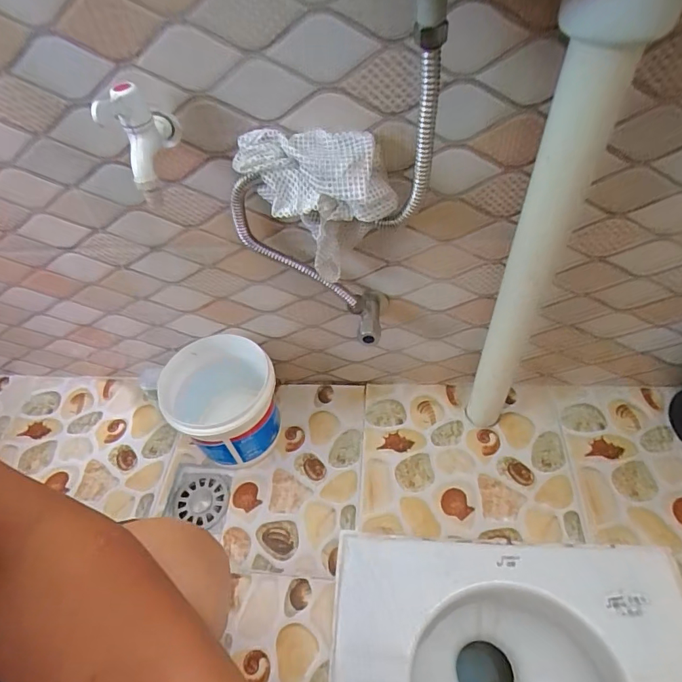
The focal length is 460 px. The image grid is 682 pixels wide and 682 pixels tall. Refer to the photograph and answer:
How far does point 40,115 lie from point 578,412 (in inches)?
31.12

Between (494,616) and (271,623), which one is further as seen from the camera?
(494,616)

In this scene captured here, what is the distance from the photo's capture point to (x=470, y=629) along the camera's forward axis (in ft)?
2.19

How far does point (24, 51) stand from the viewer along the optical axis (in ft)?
1.37

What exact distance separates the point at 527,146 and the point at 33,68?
0.48 meters

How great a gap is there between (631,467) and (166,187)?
2.329 feet

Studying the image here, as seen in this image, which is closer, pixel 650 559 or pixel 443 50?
pixel 443 50

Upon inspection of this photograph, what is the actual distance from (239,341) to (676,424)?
660 millimetres

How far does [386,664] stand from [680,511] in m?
0.43

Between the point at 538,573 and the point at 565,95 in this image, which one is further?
the point at 538,573

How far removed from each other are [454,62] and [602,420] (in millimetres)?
566

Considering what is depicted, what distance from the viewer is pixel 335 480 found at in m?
0.67

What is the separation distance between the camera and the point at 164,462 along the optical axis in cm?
70.7

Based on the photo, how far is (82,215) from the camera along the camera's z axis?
55.3cm

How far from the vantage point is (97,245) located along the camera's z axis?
588 mm

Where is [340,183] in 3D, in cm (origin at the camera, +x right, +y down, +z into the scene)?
(0.0, -14.5, 42.1)

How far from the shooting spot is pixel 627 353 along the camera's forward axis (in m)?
0.67

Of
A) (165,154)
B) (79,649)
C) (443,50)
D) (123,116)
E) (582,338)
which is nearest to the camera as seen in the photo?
(79,649)

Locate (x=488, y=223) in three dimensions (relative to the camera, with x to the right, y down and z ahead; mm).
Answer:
(167, -133, 513)

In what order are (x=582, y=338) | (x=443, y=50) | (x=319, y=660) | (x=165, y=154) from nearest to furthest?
(x=443, y=50) < (x=165, y=154) < (x=319, y=660) < (x=582, y=338)

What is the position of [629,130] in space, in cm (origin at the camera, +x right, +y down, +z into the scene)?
(26.8, -19.6, 42.4)

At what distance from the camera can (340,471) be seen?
0.68 meters

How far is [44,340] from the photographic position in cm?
76.5
